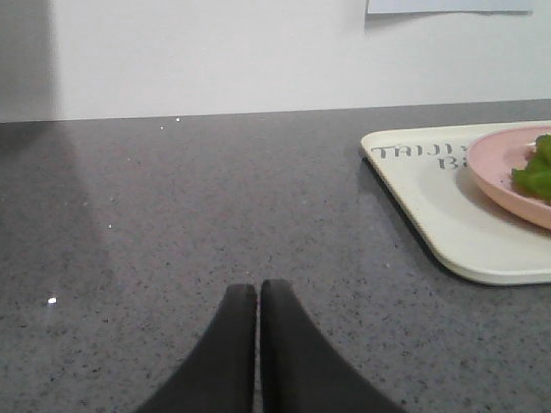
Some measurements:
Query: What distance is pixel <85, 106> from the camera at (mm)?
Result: It's 646 millimeters away.
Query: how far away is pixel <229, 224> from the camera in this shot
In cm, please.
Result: It's roughly 38.4 centimeters from the lens.
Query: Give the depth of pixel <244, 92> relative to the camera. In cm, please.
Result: Looks like 66.5 centimeters.
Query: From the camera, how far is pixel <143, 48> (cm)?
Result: Estimated at 62.8 centimeters.
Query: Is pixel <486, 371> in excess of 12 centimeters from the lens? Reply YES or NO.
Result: YES
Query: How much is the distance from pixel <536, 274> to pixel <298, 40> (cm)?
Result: Looks like 44.2 centimeters.
